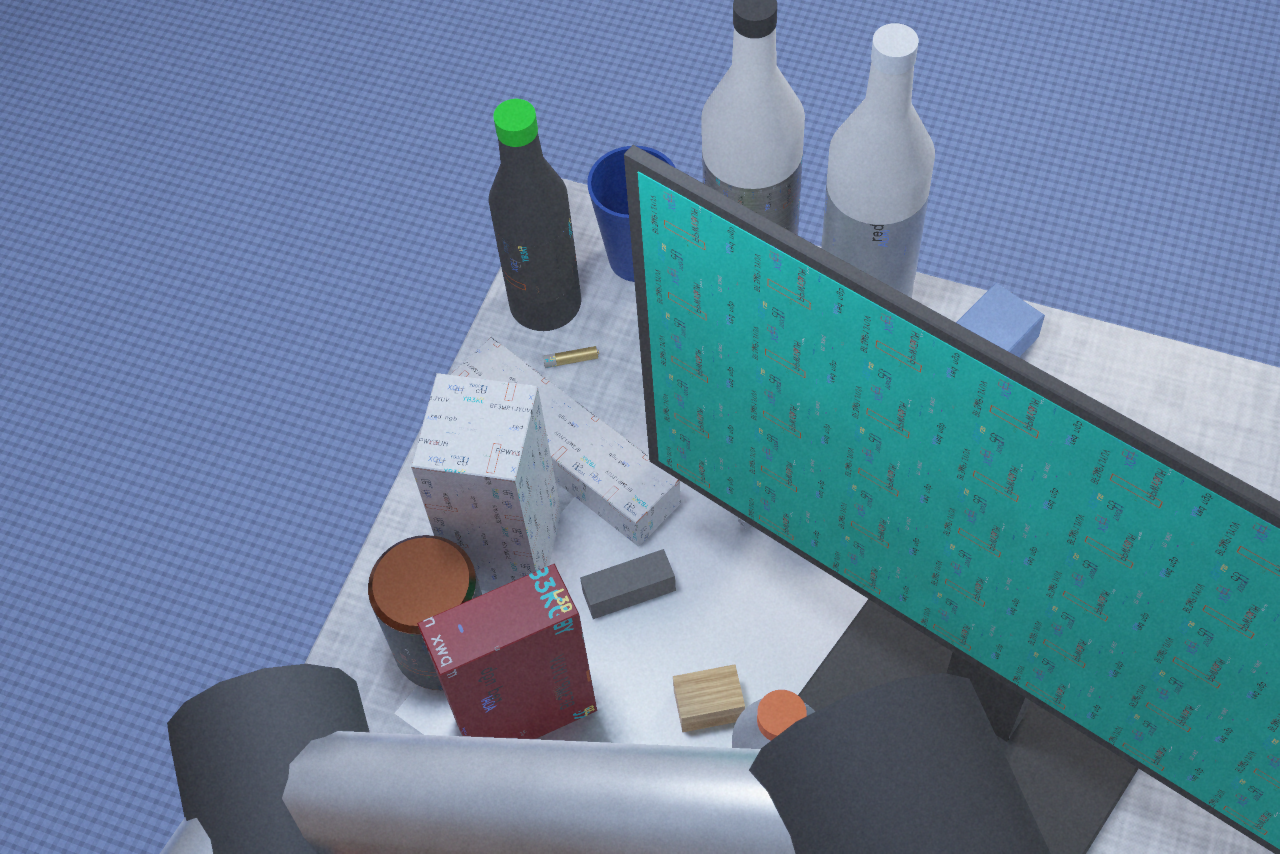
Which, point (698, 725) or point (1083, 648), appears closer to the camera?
point (1083, 648)

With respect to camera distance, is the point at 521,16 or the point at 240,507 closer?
the point at 240,507

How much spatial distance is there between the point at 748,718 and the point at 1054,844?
9.54 inches

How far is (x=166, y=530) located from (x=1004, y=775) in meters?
1.706

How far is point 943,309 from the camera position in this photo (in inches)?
53.84

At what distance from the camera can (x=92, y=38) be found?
103.14 inches

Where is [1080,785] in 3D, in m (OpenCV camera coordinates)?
(0.302, 0.245, 1.153)

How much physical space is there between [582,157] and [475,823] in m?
1.820

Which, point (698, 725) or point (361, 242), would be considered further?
point (361, 242)

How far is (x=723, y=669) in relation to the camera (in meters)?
1.188

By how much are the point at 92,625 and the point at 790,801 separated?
1.649m

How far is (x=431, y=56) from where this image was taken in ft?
8.427

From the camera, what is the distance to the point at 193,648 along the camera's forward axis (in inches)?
82.23

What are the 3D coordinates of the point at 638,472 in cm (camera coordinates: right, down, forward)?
(-0.1, 3.4, 125.8)

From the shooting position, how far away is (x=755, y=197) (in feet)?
4.128

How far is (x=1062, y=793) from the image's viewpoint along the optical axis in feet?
3.775

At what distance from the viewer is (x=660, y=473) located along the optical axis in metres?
1.256
